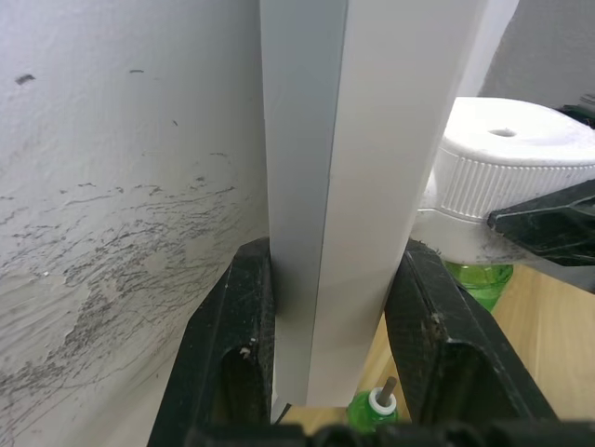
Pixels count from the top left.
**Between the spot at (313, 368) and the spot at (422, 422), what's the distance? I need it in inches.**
1.5in.

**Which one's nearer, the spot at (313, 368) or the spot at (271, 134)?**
The spot at (271, 134).

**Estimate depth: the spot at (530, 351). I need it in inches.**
15.7in.

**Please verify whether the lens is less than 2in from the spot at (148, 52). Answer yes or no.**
No.

